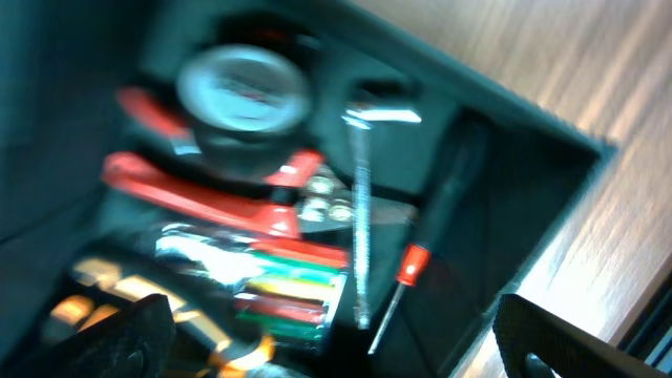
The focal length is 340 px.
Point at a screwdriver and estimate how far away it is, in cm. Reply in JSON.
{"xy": [463, 159], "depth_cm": 18.1}
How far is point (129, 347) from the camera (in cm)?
7.6
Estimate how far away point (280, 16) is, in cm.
15.5
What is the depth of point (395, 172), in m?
0.189
